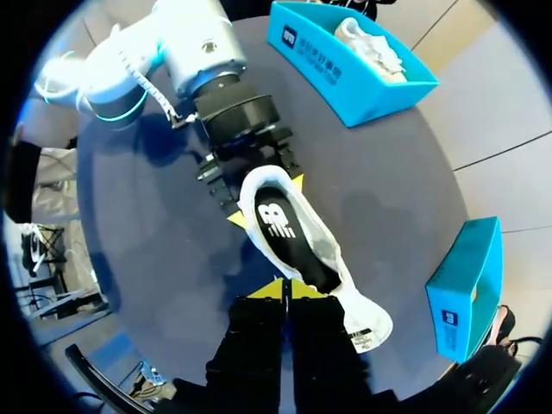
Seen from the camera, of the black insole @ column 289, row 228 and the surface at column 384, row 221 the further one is the surface at column 384, row 221.
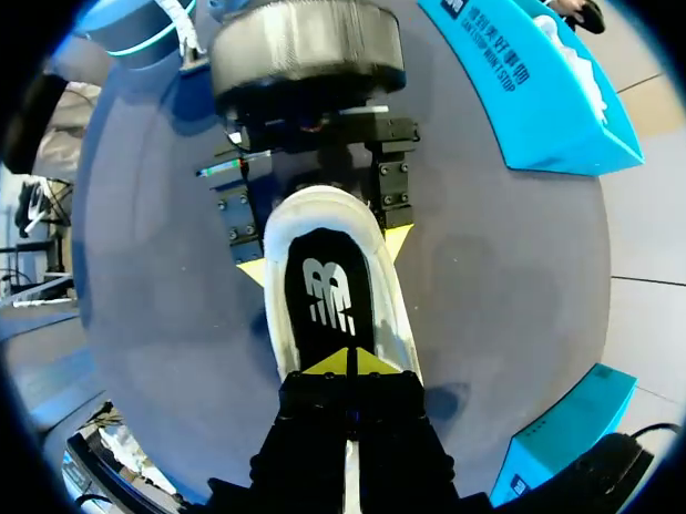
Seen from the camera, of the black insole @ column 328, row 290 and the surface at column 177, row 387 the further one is the surface at column 177, row 387.
